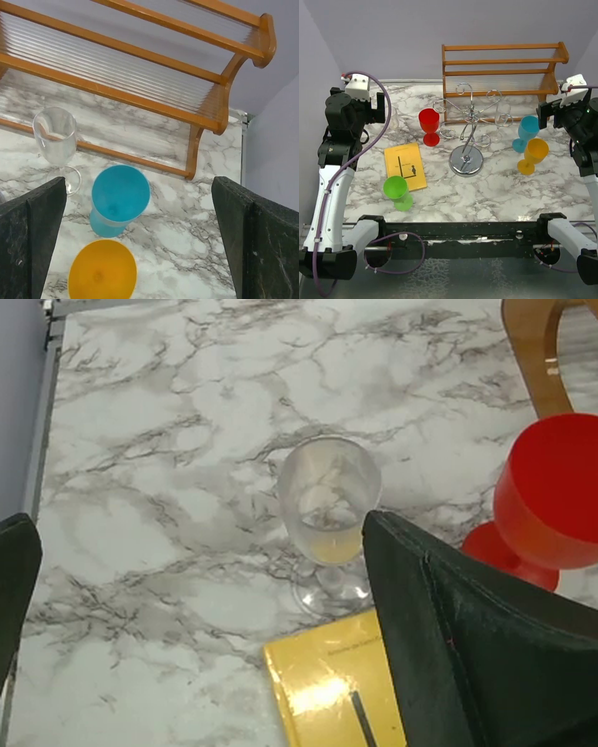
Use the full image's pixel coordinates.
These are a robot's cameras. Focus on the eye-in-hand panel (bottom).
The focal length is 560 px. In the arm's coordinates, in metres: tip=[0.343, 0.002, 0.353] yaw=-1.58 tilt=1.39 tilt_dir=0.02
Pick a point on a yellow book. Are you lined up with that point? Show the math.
Yellow book: pixel (345, 704)
Spot straight below the gripper: (285, 681)
Offset right in the picture ~ 0.042 m
Offset up in the picture ~ -0.017 m
Picture right, in the arm's axes = (cos(yaw), sin(yaw)) = (cos(-1.58), sin(-1.58)) = (-0.009, -1.000)
Picture up, in the arm's axes = (-sin(yaw), cos(yaw)) = (1.000, -0.009)
Move = offset right * picture right + offset up * picture up = 0.042 * (-0.009, -1.000) + (-0.017) * (1.000, -0.009) = (-0.017, -0.042) m
Goal = tip + move = (0.343, 0.002) + (-0.017, -0.042) = (0.326, -0.040) m
Length of the move = sqrt((-0.017)**2 + (-0.042)**2) = 0.045 m
Lined up (within 0.02 m)? 0.045 >= 0.02, so no
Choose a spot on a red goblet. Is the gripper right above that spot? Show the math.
Red goblet: pixel (582, 491)
Spot straight below the gripper: (285, 681)
Offset right in the picture ~ 0.181 m
Offset up in the picture ~ 0.077 m
Picture right, in the arm's axes = (cos(yaw), sin(yaw)) = (cos(-1.58), sin(-1.58)) = (-0.009, -1.000)
Picture up, in the arm's axes = (-sin(yaw), cos(yaw)) = (1.000, -0.009)
Move = offset right * picture right + offset up * picture up = 0.181 * (-0.009, -1.000) + 0.077 * (1.000, -0.009) = (0.075, -0.182) m
Goal = tip + move = (0.343, 0.002) + (0.075, -0.182) = (0.418, -0.180) m
Length of the move = sqrt(0.075**2 + (-0.182)**2) = 0.197 m
Lined up (within 0.02 m)? 0.197 >= 0.02, so no
